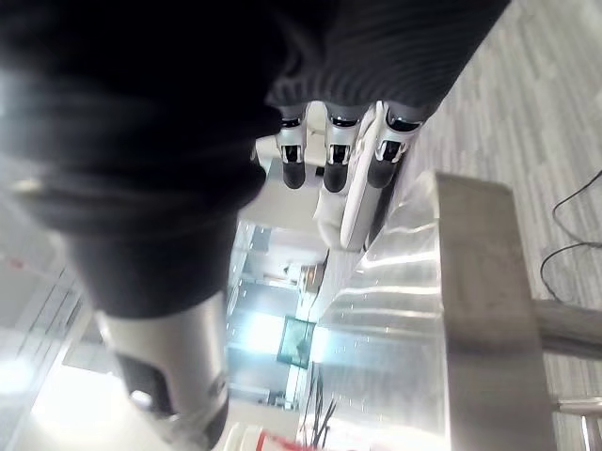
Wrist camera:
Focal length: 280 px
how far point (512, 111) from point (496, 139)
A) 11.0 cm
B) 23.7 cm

A)

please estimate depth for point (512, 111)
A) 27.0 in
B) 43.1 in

B)

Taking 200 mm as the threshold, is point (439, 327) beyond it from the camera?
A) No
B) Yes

A)

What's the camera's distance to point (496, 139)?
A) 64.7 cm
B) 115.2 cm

B)

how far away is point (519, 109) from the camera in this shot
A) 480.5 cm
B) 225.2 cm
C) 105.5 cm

C)

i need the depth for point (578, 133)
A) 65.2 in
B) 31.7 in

B)

